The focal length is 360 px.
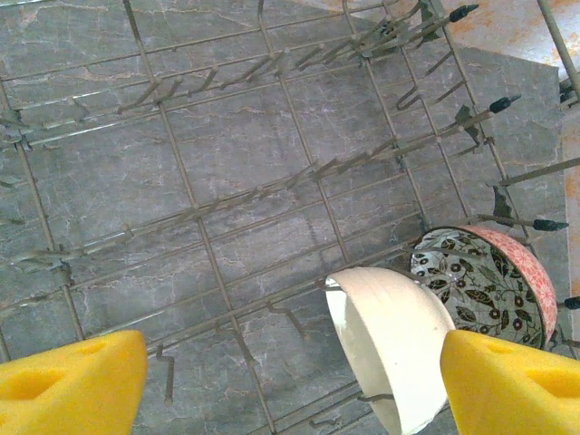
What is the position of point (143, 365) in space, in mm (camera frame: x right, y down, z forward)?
(-40, 40, 93)

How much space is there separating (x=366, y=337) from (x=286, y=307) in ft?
0.257

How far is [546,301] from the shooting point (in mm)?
225

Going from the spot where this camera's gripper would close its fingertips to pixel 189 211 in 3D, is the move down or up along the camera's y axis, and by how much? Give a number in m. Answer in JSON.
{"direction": "up", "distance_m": 0.038}

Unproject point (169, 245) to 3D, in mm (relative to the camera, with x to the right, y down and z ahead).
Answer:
(-111, 27, 316)

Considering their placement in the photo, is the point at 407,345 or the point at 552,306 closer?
the point at 407,345

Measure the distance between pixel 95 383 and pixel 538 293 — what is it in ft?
0.812

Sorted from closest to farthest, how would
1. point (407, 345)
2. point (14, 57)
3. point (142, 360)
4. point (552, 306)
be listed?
point (142, 360)
point (407, 345)
point (552, 306)
point (14, 57)

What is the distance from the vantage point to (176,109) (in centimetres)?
33.7

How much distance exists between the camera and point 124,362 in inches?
3.24

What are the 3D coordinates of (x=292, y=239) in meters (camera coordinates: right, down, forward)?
(-0.001, 0.024, 0.341)

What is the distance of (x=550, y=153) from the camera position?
1.404ft

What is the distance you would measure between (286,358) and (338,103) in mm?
259

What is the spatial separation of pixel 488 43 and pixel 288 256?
0.353 metres

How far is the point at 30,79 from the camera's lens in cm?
31.3

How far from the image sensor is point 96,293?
0.975 feet

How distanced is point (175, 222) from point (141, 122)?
99 millimetres

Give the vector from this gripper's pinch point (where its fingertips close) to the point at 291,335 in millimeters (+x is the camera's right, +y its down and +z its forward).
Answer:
(-2, 77, 233)

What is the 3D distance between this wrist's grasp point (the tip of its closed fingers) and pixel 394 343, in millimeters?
127

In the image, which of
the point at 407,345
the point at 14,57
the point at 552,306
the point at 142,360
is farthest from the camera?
the point at 14,57

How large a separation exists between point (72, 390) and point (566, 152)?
0.613m

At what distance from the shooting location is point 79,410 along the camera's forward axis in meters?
0.066

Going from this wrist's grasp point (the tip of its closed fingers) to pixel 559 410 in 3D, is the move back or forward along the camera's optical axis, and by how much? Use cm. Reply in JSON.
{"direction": "back", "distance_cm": 3.7}

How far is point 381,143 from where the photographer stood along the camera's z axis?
37.9 cm

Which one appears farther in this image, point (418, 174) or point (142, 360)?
point (418, 174)

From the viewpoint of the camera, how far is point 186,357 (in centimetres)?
30.4
